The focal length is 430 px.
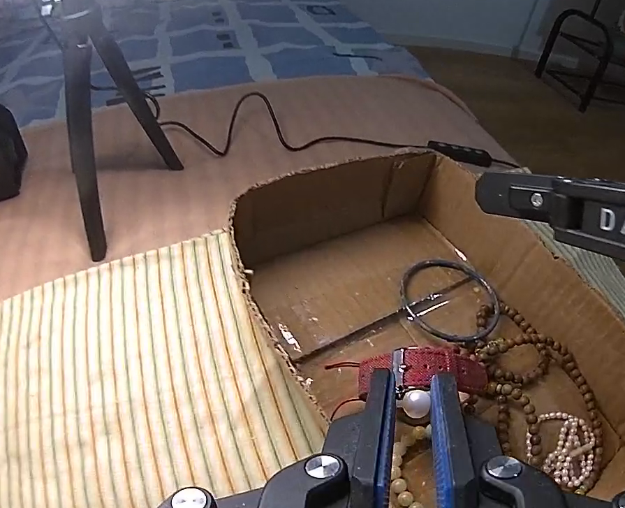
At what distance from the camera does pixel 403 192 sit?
32.3 cm

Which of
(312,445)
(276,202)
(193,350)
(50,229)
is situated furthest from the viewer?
(50,229)

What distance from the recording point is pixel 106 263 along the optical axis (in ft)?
0.96

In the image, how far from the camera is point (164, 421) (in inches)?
8.65

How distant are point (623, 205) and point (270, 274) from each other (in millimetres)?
233

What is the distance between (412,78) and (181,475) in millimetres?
561

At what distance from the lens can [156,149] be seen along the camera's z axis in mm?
367

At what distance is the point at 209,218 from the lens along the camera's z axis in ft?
1.12

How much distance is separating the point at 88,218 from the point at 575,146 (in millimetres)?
1423

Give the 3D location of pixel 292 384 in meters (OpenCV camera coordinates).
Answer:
(-0.013, 0.074, 0.241)

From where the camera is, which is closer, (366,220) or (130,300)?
(130,300)

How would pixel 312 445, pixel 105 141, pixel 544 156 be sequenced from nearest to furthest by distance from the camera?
pixel 312 445, pixel 105 141, pixel 544 156

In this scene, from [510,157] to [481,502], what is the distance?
47.2 cm

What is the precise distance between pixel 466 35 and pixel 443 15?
0.547 feet

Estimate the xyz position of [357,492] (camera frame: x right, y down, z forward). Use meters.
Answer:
(0.006, 0.043, 0.070)

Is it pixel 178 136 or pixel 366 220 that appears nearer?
pixel 366 220

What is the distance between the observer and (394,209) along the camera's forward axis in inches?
12.99

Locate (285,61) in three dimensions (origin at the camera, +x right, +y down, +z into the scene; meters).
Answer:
(-0.051, -0.285, 0.602)

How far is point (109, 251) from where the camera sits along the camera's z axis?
0.31 m

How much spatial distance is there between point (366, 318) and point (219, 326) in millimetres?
94

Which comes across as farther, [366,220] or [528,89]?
[528,89]

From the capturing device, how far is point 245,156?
401 millimetres

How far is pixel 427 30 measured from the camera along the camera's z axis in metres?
1.64
